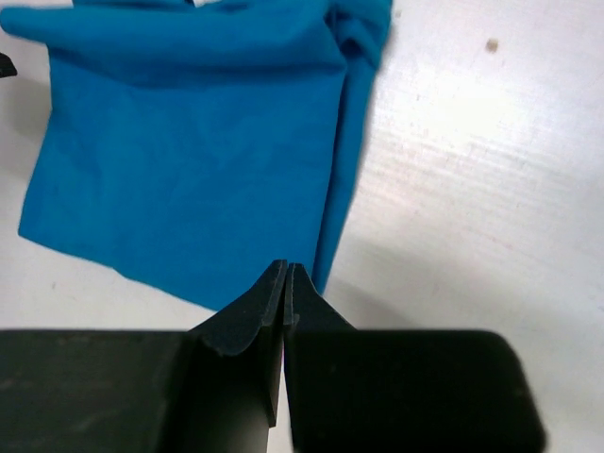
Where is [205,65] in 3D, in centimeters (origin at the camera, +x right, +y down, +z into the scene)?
(-5.5, -9.4, 20.8)

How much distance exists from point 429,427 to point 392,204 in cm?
19.8

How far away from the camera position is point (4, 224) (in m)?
0.35

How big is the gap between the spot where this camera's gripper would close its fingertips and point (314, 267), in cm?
8.8

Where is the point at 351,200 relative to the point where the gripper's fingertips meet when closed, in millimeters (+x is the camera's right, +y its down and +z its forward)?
(37, -36, 80)

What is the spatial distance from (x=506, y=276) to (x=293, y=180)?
0.13 m

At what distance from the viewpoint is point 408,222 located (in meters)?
0.22

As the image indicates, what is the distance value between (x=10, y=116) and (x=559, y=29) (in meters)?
0.43

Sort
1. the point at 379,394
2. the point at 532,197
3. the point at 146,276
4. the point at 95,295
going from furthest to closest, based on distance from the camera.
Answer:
the point at 95,295 > the point at 146,276 > the point at 532,197 > the point at 379,394

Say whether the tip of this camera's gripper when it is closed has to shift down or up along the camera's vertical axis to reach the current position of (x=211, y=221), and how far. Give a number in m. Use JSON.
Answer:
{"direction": "up", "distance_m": 0.023}

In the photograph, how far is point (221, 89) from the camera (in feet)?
0.73

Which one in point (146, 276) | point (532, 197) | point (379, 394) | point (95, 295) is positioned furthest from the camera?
point (95, 295)

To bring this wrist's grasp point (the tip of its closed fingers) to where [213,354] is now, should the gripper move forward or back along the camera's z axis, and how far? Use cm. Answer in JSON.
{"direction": "back", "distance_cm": 10.7}

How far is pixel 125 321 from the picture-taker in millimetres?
298

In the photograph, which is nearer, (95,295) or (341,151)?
(341,151)

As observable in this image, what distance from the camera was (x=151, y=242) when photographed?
0.791 ft

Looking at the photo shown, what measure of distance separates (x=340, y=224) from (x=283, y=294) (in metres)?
0.12

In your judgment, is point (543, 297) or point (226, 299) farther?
point (226, 299)

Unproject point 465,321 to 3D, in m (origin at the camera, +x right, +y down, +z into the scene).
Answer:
(0.093, 0.051, 0.210)

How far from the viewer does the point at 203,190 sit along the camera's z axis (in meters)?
0.23

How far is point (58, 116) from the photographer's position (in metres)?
0.26

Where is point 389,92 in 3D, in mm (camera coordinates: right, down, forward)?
(52, -83, 218)

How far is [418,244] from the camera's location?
0.22 m

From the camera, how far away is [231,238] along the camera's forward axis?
0.747 ft

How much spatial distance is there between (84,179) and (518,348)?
0.29 metres

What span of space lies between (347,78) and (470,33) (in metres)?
0.07

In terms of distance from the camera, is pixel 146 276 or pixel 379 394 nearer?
pixel 379 394
